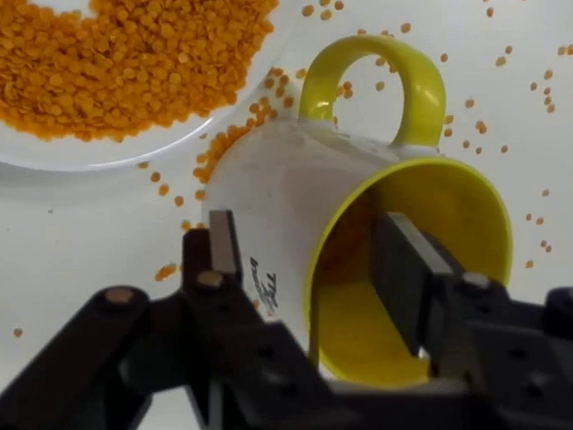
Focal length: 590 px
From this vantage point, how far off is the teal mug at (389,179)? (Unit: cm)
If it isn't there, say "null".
null
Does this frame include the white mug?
Yep.
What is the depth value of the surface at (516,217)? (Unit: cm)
36.4 cm.
